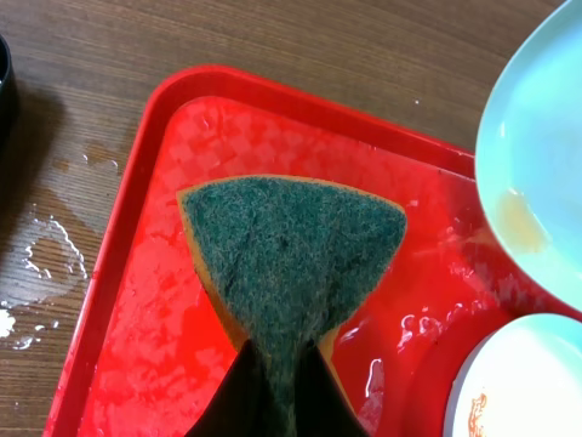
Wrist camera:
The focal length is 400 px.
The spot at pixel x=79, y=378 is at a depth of 19.1 centimeters.
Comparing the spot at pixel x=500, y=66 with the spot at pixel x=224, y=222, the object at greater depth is the spot at pixel x=500, y=66.
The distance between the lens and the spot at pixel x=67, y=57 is 23.9 centimeters.
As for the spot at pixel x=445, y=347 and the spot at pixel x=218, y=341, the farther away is the spot at pixel x=445, y=347.
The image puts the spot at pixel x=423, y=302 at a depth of 27.6 centimeters.
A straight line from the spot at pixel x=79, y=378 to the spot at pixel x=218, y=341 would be 7.3 centimeters long.
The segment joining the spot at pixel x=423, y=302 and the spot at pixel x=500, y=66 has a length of 24.4 centimeters.
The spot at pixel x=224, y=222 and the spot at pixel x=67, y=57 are 21.4 centimeters apart.
